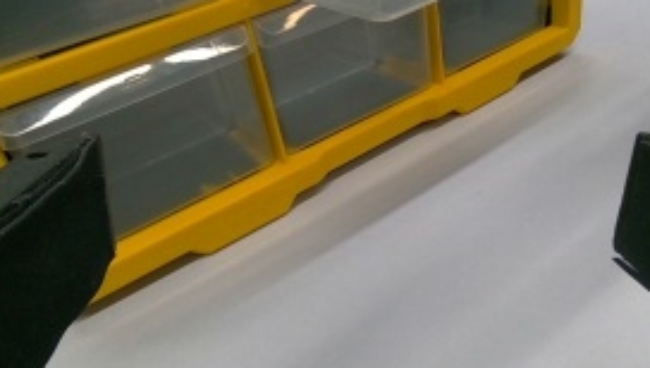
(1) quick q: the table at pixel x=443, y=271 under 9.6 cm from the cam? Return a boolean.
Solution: False
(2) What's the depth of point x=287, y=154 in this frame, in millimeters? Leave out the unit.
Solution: 294
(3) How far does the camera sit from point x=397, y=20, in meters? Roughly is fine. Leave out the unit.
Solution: 0.31
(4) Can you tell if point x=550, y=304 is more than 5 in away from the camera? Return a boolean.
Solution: True
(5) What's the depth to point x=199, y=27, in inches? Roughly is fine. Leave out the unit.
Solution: 9
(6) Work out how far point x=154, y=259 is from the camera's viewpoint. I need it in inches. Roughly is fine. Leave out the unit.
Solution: 10
